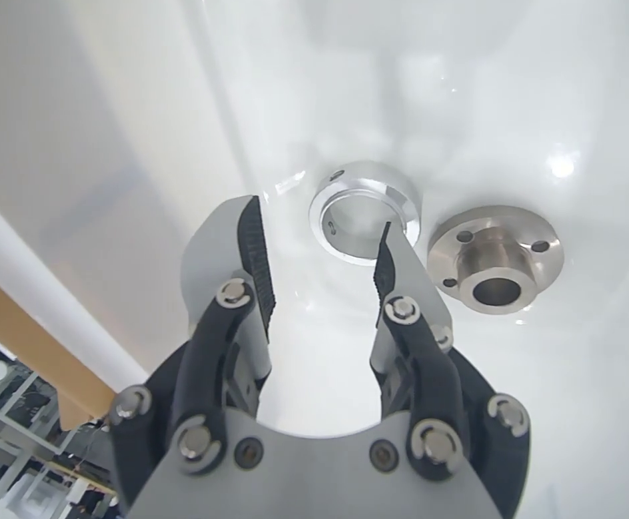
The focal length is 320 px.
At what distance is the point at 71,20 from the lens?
0.120 metres

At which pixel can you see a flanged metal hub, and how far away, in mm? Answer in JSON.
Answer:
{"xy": [494, 260], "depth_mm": 126}

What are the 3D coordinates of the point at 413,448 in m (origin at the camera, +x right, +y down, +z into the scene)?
(0.018, 0.035, 0.061)

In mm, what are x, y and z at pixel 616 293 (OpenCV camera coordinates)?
(145, 17, 146)

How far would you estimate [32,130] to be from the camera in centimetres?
11.7

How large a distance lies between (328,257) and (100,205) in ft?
0.385

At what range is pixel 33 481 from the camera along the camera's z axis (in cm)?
326.0

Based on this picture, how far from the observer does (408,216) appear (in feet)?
0.429

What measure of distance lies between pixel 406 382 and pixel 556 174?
0.101 meters

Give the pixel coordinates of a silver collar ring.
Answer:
(360, 204)

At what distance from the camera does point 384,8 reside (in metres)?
0.093

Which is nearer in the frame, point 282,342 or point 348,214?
point 348,214

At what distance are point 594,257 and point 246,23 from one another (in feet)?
0.572

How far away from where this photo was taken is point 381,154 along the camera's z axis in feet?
0.422

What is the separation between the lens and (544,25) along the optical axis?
85 mm

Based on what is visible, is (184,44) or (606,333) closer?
(184,44)

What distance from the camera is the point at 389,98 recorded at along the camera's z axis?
0.112 m

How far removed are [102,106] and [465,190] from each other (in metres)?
0.171

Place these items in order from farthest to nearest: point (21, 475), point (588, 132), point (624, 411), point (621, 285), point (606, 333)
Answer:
point (21, 475) → point (624, 411) → point (606, 333) → point (621, 285) → point (588, 132)
